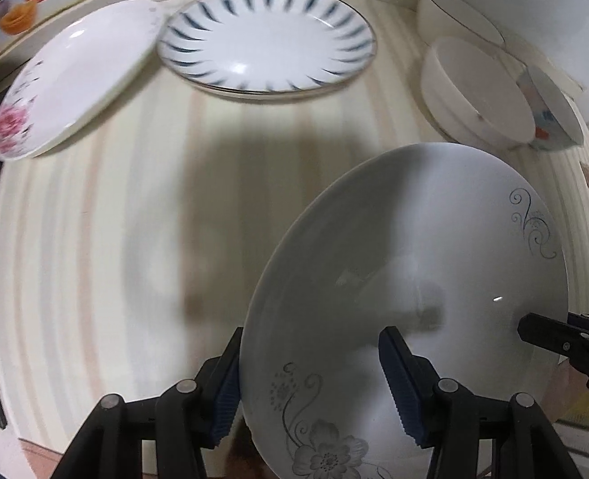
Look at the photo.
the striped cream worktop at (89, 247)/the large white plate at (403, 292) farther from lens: striped cream worktop
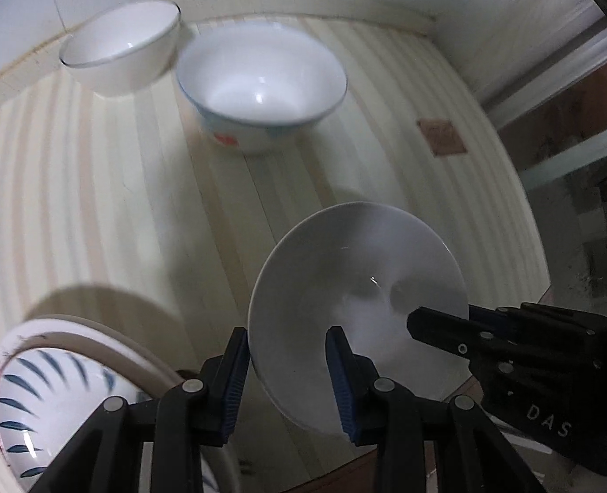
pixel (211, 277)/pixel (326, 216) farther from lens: pixel (211, 277)
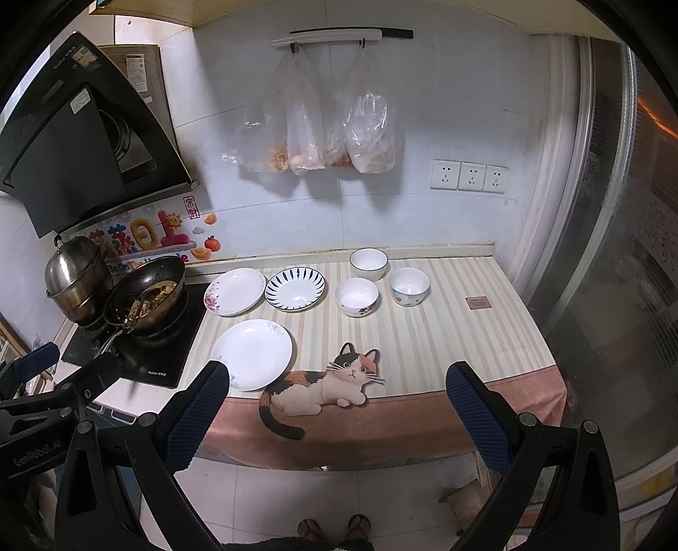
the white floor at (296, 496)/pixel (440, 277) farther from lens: white floor at (296, 496)
